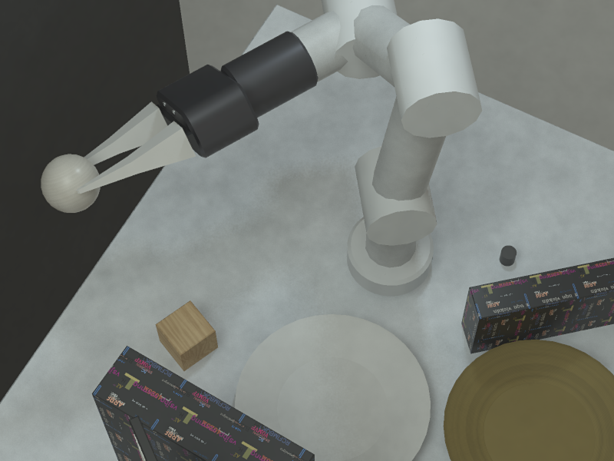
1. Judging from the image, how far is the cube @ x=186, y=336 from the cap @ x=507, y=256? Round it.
0.4 m
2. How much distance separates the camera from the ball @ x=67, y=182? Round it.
1.3 m
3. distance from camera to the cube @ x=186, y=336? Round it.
1.5 m
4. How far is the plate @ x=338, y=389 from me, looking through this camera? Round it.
1.5 m
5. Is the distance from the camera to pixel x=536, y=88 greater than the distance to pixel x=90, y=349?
yes
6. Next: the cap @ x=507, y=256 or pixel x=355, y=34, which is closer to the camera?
pixel x=355, y=34
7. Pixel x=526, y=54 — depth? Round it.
2.6 m
